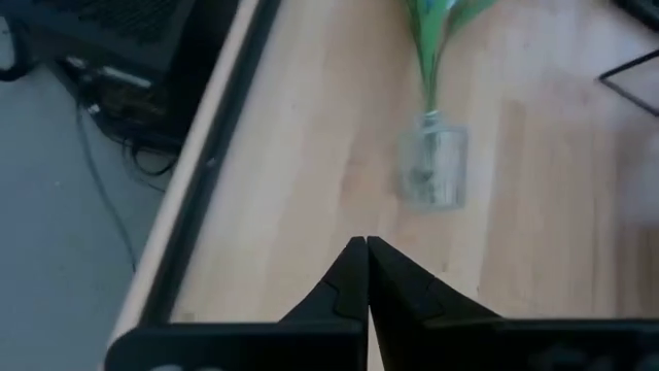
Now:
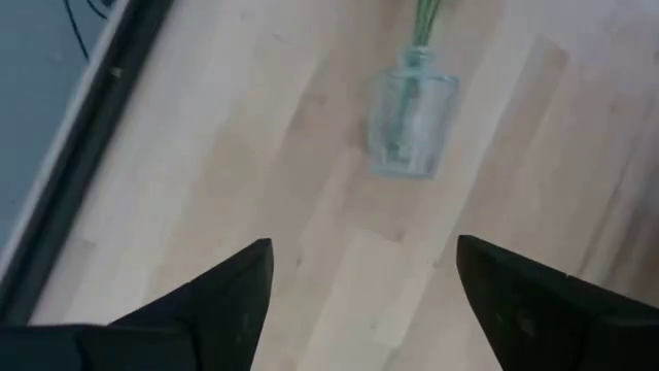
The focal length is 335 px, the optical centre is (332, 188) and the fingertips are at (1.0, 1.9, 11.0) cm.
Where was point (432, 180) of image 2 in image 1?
[461, 210]
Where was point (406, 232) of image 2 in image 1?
[449, 260]
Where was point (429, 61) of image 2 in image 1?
[440, 120]
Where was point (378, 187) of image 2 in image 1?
[420, 222]
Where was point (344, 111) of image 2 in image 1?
[379, 168]
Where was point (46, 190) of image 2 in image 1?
[164, 259]
